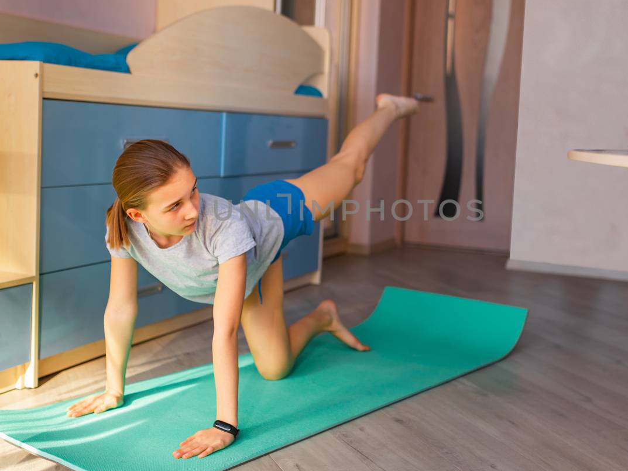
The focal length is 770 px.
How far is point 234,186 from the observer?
2656 millimetres

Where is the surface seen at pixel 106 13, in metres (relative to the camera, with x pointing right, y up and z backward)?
(-0.86, 0.92, -3.21)

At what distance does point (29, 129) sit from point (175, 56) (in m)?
0.61

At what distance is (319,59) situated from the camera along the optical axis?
3183 millimetres

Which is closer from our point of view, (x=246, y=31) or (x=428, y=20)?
(x=246, y=31)

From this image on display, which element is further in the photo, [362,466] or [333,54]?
[333,54]

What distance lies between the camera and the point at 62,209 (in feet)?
6.56

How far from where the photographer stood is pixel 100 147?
209cm

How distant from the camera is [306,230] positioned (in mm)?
1995

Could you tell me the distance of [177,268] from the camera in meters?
1.67

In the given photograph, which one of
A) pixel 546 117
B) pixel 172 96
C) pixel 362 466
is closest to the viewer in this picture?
pixel 362 466

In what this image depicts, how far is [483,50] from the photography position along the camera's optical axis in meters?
4.30

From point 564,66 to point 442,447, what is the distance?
179 centimetres

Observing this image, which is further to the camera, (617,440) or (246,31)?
(246,31)

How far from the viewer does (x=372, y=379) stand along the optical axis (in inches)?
81.0

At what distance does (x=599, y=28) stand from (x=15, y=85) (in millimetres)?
2056

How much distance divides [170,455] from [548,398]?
0.98 metres

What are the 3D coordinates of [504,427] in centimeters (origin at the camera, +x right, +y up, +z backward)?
(44, -44, -177)

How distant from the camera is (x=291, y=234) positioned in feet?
6.29

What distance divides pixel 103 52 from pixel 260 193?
5.13 feet

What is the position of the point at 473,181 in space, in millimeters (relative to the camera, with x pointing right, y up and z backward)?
(921, 310, -4426)

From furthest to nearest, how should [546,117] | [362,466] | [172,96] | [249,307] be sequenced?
[546,117], [172,96], [249,307], [362,466]

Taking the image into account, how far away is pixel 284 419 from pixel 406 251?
268 cm
